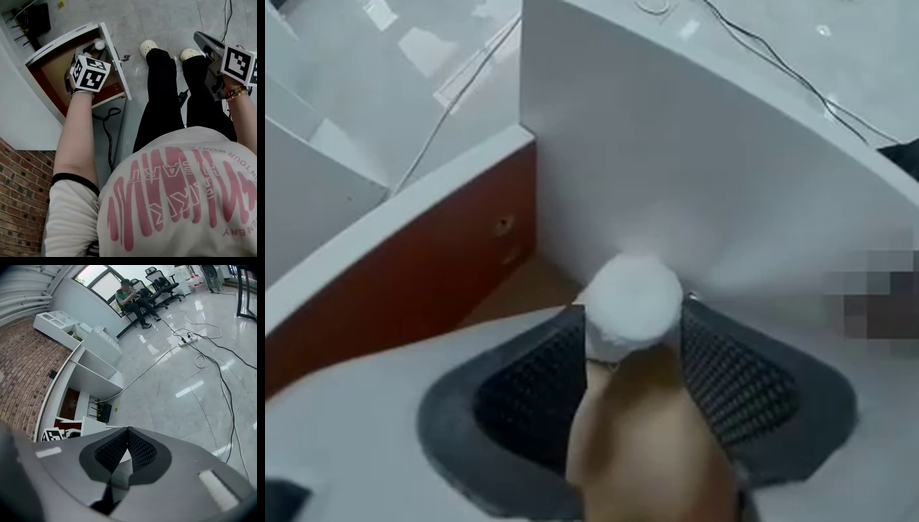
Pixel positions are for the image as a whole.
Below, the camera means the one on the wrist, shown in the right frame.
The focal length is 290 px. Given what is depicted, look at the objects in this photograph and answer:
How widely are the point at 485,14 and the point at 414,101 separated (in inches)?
14.86

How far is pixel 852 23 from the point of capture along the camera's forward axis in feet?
1.820

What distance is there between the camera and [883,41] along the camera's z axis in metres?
0.537

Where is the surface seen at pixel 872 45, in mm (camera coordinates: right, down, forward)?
(986, -674, 543)

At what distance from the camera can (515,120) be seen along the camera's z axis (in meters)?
0.649

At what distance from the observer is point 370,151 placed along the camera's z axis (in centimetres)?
69.6

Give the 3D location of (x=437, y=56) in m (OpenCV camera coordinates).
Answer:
(-0.506, -0.587, 0.704)

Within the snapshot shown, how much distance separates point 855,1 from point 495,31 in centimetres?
142.3

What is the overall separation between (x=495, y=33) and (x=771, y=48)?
33.63 inches

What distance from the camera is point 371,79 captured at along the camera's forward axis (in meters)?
0.727

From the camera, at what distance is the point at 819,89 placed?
565mm

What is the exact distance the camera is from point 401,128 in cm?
69.0

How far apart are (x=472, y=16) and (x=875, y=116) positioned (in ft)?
4.384

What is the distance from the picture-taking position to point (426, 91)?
2.275 feet

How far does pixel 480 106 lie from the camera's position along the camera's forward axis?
666mm

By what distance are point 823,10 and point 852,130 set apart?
53.4 cm

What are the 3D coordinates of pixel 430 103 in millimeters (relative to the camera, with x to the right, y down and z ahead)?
(-471, -407, 686)

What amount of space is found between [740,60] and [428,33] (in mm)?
1021
